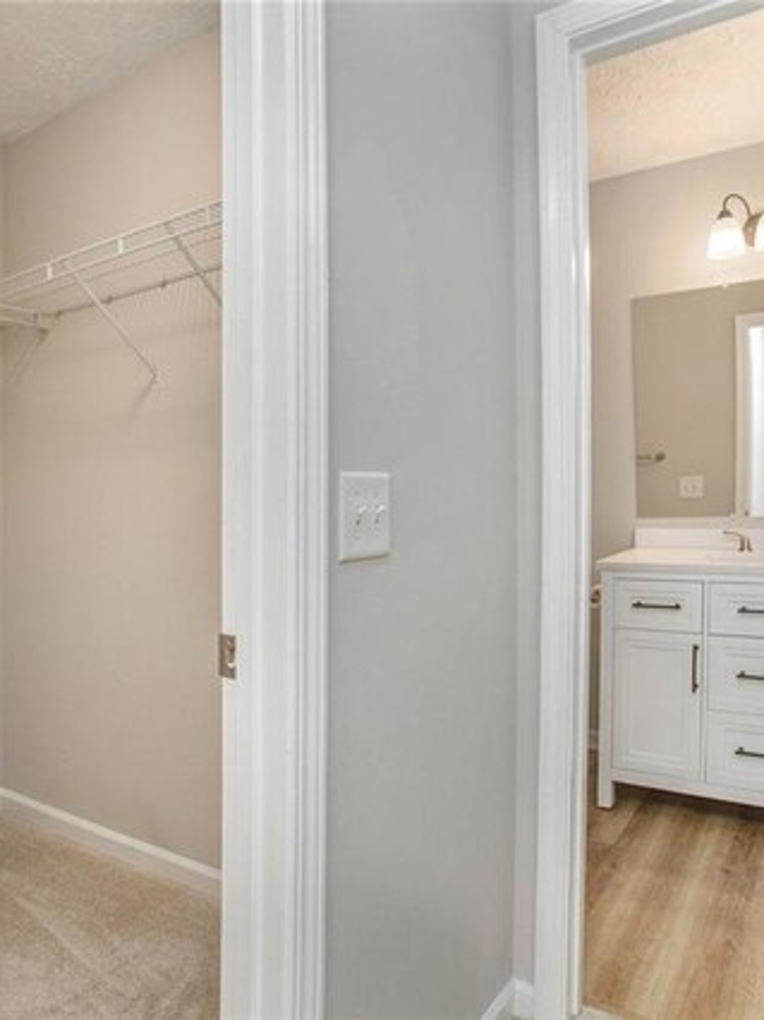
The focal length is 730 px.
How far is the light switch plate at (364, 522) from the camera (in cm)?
106.1
